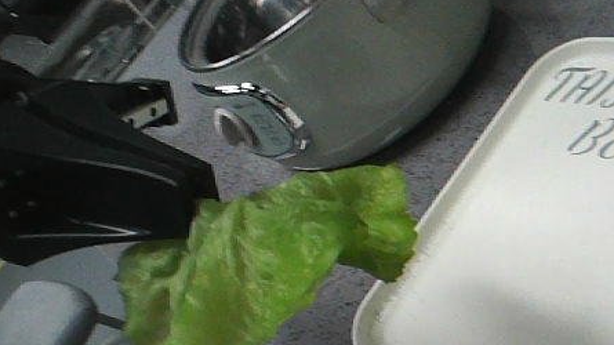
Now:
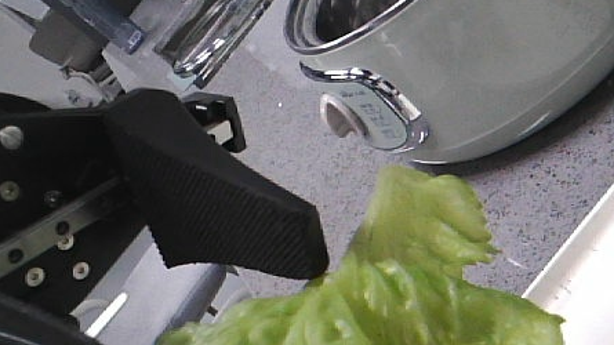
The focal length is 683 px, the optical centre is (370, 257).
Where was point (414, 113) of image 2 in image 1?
[298, 123]
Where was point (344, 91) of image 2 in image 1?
[236, 104]
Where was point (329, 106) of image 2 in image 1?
[222, 118]
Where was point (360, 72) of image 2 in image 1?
[250, 86]
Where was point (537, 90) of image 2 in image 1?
[394, 104]
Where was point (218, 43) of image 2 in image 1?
hidden
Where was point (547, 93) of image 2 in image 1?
[401, 106]
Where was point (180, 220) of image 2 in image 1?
moved
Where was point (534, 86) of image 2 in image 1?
[391, 100]
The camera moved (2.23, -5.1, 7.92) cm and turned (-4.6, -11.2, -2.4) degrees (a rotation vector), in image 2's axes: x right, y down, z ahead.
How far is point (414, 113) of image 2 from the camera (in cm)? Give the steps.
Match in image 1: (298, 123)
Lens distortion: small
Corrected for the turn = (298, 123) rotated by (4.6, 11.2, 2.4) degrees = (439, 65)
Disparity in y = 65 - 113 = -48 px
Pixels from centre = 65 - 257 = -192 px
Depth = (focal length × move down - pixels from centre × move ahead) / disparity = (683 × (-5.1) - (-192) × 7.92) / (-48) = (-3483.3 - (-1520.64)) / (-48) = -1962.66 / (-48) = 40.9 cm
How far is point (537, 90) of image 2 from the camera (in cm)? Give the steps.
Match in image 1: (394, 104)
Lens distortion: small
Corrected for the turn = (394, 104) rotated by (4.6, 11.2, 2.4) degrees = (540, 44)
Disparity in y = 44 - 90 = -46 px
Pixels from centre = 44 - 257 = -213 px
Depth = (focal length × move down - pixels from centre × move ahead) / disparity = (683 × (-5.1) - (-213) × 7.92) / (-46) = (-3483.3 - (-1686.96)) / (-46) = -1796.34 / (-46) = 39.1 cm
